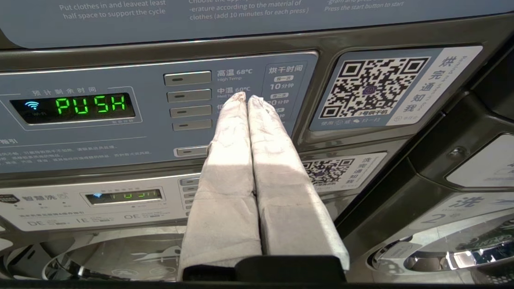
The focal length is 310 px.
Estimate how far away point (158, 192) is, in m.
0.30
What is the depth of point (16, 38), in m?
0.15
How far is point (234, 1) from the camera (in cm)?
14.9
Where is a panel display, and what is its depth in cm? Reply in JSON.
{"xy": [91, 105], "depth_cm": 19.0}
